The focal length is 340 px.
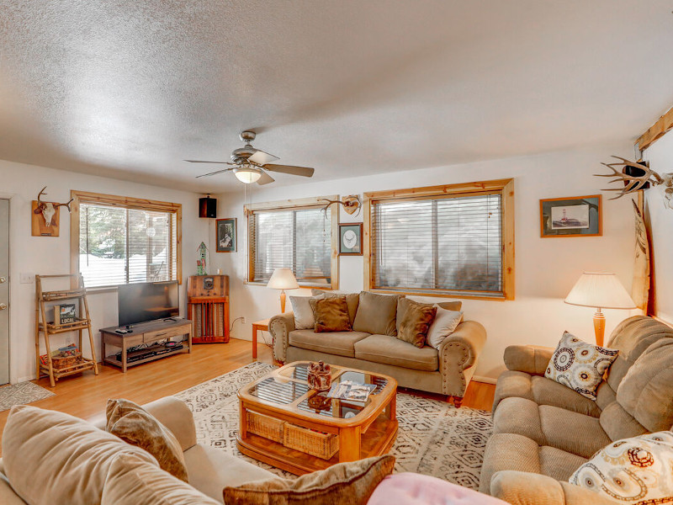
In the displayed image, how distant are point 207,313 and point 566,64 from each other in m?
5.35

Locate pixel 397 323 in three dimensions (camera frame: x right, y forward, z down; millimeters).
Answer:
(692, 3867, 806)

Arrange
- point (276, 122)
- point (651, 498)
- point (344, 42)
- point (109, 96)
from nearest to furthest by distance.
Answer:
point (651, 498)
point (344, 42)
point (109, 96)
point (276, 122)

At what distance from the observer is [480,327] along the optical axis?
12.0ft

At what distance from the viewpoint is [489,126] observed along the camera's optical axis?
280 cm

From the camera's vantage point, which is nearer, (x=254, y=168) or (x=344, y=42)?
(x=344, y=42)

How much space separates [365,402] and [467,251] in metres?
2.36

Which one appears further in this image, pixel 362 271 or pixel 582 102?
pixel 362 271

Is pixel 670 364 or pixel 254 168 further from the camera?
pixel 254 168

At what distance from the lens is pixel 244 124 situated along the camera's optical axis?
2.70 metres

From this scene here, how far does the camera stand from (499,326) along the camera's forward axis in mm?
3785

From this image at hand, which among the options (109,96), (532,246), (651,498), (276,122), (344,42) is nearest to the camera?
(651,498)

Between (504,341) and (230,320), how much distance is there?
421 cm

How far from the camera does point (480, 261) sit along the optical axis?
13.0 feet

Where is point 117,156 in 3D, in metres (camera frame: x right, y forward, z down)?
(-2.29, 3.56, -1.01)

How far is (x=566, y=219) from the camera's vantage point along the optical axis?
347cm

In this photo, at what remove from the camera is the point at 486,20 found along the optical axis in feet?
4.97

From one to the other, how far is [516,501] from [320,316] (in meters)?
3.16

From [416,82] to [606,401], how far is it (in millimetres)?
2251

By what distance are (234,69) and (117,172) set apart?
3.20m

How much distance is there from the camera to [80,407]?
3.18 meters

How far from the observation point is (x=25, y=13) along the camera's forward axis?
1440 millimetres

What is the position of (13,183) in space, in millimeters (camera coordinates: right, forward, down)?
(-3572, 3775, -759)
